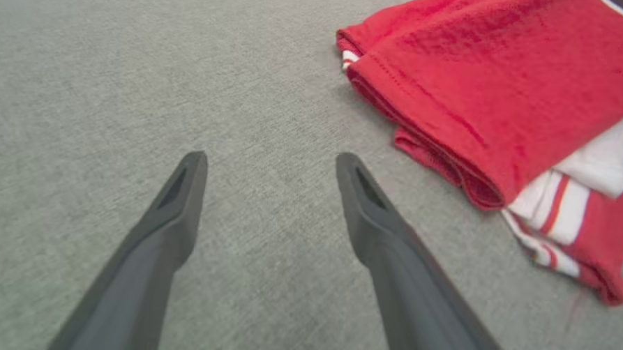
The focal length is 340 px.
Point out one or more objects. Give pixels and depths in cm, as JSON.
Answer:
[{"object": "garment", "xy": [499, 73], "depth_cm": 18.7}]

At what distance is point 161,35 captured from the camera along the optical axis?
19.9 centimetres

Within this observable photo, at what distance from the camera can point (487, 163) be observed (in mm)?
164

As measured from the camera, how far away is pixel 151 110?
15.5cm

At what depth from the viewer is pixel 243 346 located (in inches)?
4.13

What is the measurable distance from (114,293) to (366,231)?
0.177 feet

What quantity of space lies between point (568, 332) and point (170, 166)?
0.559 ft

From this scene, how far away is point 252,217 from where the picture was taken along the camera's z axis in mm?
132

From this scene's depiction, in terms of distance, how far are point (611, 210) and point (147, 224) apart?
20.0cm

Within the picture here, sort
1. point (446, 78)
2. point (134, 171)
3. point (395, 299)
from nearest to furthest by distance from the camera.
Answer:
point (395, 299), point (134, 171), point (446, 78)

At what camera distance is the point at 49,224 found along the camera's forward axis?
4.36 inches

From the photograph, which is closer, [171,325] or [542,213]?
[171,325]

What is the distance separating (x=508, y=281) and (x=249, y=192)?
0.112 m

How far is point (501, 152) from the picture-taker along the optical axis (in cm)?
17.2

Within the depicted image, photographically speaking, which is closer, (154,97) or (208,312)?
(208,312)

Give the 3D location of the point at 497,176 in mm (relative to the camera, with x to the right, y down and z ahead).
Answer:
(84, 0, 162)

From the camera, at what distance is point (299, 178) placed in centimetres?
15.0

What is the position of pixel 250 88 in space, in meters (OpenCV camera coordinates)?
(-0.033, -0.047, 0.182)
